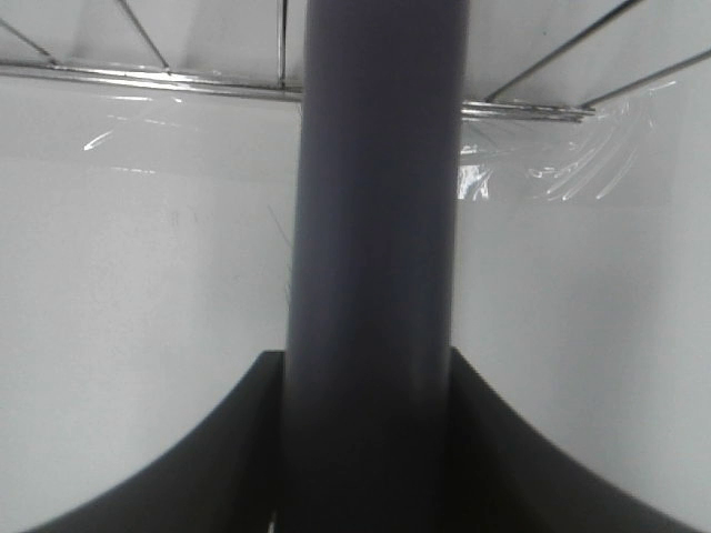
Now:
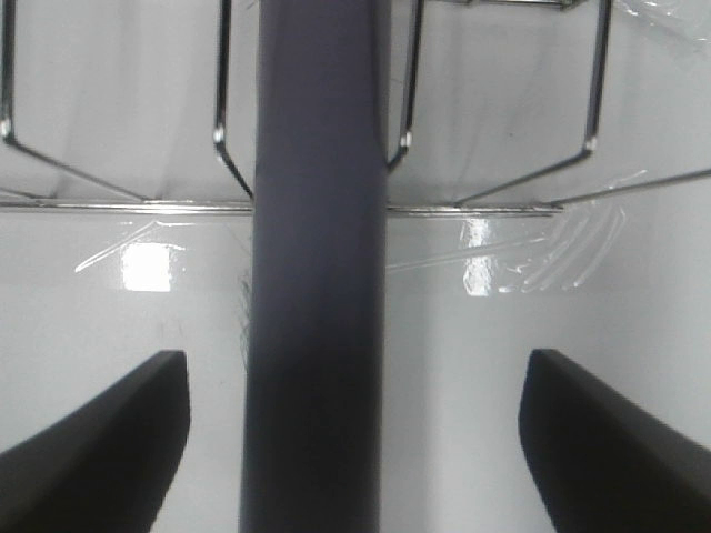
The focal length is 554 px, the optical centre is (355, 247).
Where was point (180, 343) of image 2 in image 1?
[195, 233]
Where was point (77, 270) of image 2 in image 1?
[87, 147]
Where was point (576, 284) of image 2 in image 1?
[599, 196]
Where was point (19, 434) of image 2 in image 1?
[18, 319]
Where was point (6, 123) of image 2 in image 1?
out of view
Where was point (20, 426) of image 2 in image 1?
[20, 311]
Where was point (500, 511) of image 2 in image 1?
hidden
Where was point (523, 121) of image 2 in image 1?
[561, 21]
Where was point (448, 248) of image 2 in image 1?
[476, 149]
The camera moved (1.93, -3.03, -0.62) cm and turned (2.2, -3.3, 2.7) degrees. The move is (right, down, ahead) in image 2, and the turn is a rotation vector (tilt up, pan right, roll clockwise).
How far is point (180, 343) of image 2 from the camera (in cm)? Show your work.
In image 1: (195, 233)
Lens distortion: small
Without the rotation = (195, 233) rotated by (-2.2, 3.3, -2.7) degrees = (229, 261)
Shift in y = 261 - 343 = -82 px
Pixels from centre = 261 - 247 = 14 px
Depth = (focal length × move down - pixels from centre × move ahead) / shift = (554 × (-3.03) - 14 × (-0.62)) / (-82) = (-1678.62 - (-8.68)) / (-82) = -1669.94 / (-82) = 20.4 cm
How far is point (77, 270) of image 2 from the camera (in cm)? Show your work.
In image 1: (87, 147)
Lens distortion: small
Without the rotation = (87, 147) rotated by (-2.2, 3.3, -2.7) degrees = (123, 183)
Shift in y = 183 - 270 = -87 px
Pixels from centre = 183 - 247 = -64 px
Depth = (focal length × move down - pixels from centre × move ahead) / shift = (554 × (-3.03) - (-64) × (-0.62)) / (-87) = (-1678.62 - 39.68) / (-87) = -1718.3 / (-87) = 19.8 cm
